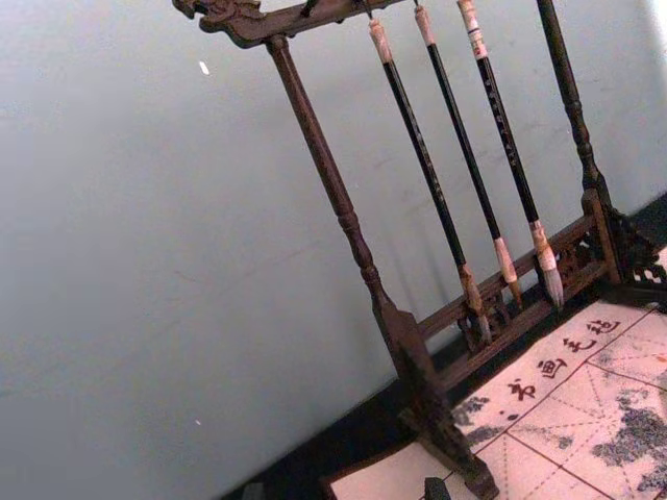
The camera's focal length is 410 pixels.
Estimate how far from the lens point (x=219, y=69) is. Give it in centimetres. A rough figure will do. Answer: Around 34 cm.
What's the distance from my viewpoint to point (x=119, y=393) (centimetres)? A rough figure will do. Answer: Around 35 cm.
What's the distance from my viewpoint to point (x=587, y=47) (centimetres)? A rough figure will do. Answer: Around 47 cm.
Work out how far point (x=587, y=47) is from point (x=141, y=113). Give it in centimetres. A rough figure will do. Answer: Around 49 cm.
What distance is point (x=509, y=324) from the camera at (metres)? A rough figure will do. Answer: Around 0.30 m.
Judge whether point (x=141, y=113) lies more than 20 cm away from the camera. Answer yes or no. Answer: Yes.
